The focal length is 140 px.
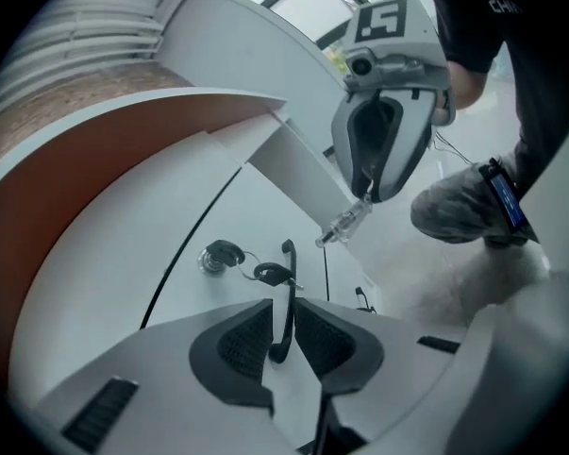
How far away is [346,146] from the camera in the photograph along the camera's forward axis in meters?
0.110

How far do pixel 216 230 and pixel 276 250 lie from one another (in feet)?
0.239

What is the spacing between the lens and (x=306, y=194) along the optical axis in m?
0.827

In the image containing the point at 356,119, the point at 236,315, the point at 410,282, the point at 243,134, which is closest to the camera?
the point at 236,315

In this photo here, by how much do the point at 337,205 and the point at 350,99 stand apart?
776 millimetres

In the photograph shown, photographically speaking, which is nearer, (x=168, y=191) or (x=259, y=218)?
(x=168, y=191)

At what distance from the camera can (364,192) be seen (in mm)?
106

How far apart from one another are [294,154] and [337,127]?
1.998 ft

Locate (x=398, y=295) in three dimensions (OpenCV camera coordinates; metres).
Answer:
(0.422, 0.255, 0.418)

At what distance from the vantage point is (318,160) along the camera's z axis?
2.205 feet

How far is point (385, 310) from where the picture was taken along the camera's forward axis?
1.383 ft

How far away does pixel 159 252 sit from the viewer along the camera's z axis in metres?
0.085

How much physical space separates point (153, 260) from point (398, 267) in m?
0.693

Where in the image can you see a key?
(217, 258)

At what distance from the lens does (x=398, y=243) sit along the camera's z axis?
1.741 feet

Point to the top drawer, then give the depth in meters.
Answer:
[238, 202], 0.162 meters

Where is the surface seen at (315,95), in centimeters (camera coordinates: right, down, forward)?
(33.0, -140.4, 118.5)

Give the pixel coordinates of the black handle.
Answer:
(291, 307)

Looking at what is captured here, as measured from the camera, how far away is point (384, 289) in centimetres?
47.0

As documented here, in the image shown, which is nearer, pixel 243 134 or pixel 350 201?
pixel 243 134
